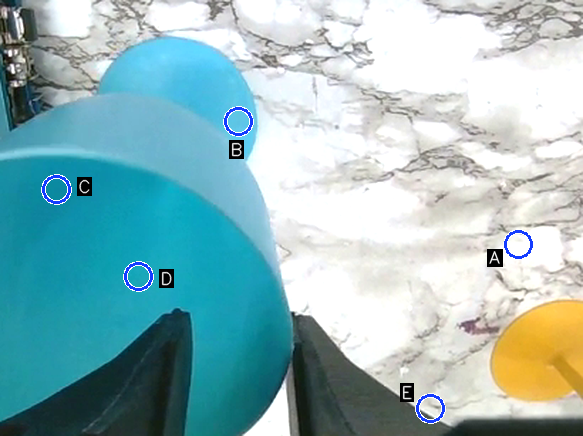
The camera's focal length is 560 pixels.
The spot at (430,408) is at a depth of 35.2 centimetres.
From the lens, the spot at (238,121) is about 26.2 centimetres away.
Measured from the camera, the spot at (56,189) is 16.1 centimetres away.
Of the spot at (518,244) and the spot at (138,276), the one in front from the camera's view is the spot at (138,276).
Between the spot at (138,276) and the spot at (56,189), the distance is 3.8 centimetres.
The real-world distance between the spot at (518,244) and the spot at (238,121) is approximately 16.9 centimetres.
